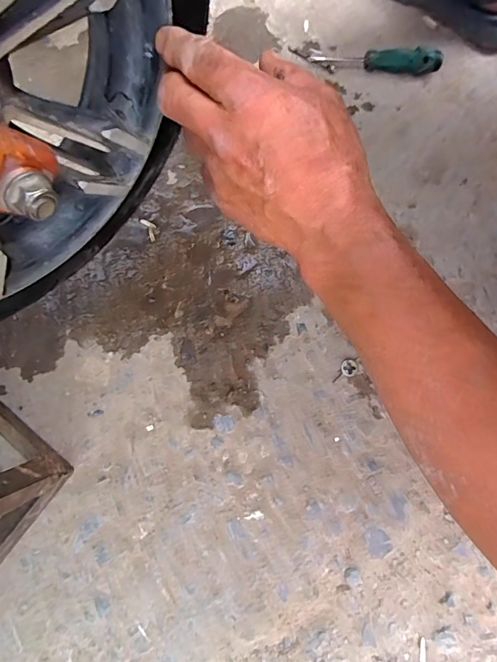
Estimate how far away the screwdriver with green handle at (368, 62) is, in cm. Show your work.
Opposite edges: (291, 52), (442, 53)
True size ≈ 19.6 cm
Size in pixels = √((442 − 291)² + (53 − 52)²) = 151 px
Focal length ≈ 410 px
Depth = focal length × true size / size in pixels = 410 × 19.6 / 151 = 53.2 cm
